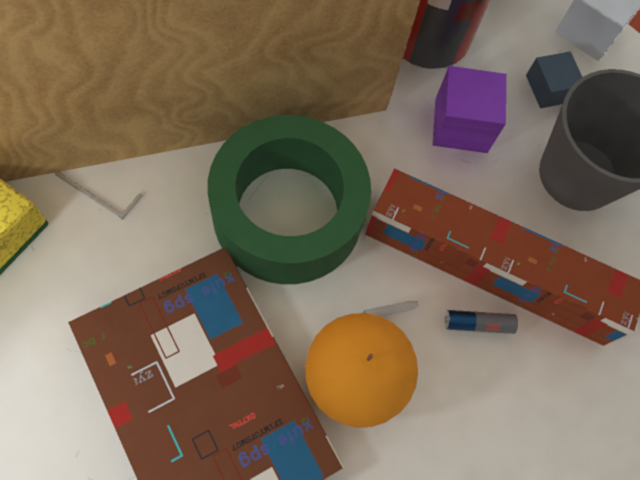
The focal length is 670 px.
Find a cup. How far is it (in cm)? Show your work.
Pixel: (599, 137)
Opposite edges: (589, 73), (589, 210)
Apparent size = 210 - 73 = 137 px
True size ~ 10.4 cm
Distance from the camera = focal length * true size / apparent size = 670 * 10.4 / 137 = 50.9 cm
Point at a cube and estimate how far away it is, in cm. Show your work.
Pixel: (470, 109)
Opposite edges: (465, 149), (476, 69)
Apparent size = sqrt((476 - 465)**2 + (149 - 69)**2) = 81 px
True size ~ 6.2 cm
Distance from the camera = focal length * true size / apparent size = 670 * 6.2 / 81 = 51.3 cm
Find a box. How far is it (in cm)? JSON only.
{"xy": [506, 259], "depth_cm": 46.2}
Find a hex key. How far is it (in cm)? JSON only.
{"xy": [98, 199], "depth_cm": 50.3}
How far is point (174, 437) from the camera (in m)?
0.43
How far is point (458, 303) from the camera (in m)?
0.50
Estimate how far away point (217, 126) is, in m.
0.51
